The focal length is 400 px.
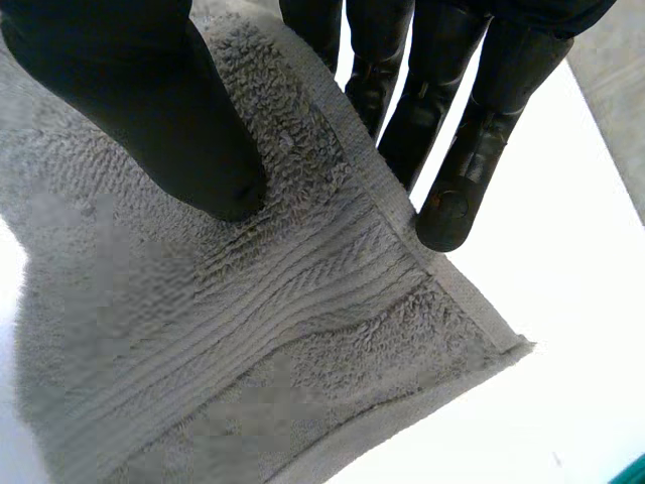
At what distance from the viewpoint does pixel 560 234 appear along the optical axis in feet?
1.517

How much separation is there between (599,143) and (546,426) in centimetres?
47.5

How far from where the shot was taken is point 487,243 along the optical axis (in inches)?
15.26

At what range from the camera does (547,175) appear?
0.493 metres

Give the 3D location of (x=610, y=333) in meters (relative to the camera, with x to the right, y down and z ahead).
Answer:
(0.330, 0.107, 0.446)

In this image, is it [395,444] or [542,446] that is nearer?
[395,444]

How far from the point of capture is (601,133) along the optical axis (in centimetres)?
62.5

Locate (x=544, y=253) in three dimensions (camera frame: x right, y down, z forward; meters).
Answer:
(0.247, 0.016, 0.432)

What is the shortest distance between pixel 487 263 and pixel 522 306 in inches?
2.21

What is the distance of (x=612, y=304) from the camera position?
1.542 feet

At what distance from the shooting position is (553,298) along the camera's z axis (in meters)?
0.413

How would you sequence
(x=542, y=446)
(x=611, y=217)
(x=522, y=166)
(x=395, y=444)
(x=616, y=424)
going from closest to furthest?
(x=395, y=444)
(x=542, y=446)
(x=616, y=424)
(x=522, y=166)
(x=611, y=217)

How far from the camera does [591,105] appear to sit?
0.632 meters

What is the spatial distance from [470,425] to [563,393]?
5.17 inches

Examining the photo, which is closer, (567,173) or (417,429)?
(417,429)

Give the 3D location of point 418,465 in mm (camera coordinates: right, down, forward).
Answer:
(69, 157, 273)

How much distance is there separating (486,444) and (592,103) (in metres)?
0.586

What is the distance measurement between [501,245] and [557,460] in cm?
19.4

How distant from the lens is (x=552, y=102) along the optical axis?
575 mm

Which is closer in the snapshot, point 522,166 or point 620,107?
point 522,166

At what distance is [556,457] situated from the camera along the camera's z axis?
1.110 ft

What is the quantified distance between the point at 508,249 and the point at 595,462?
0.207 meters

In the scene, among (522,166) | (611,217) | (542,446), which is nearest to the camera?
(542,446)
